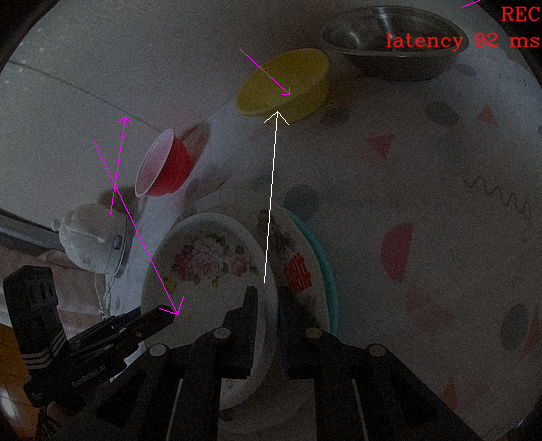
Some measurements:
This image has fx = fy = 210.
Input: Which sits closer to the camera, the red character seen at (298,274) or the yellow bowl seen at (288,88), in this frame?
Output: The red character.
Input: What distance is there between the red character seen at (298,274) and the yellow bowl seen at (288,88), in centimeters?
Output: 23.0 cm.
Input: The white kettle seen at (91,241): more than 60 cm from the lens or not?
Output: No.
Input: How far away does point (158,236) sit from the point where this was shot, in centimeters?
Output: 29.2 cm.
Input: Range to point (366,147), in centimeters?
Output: 14.4 cm.
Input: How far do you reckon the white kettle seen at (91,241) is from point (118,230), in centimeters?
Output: 6.7 cm.
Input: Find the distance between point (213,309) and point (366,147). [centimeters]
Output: 18.6 cm.
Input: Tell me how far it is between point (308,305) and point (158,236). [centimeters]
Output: 26.8 cm.
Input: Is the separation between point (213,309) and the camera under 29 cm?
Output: Yes.
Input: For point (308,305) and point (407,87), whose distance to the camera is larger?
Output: Point (407,87).
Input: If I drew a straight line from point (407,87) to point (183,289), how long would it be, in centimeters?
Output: 29.7 cm.
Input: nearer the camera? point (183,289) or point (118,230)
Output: Point (183,289).
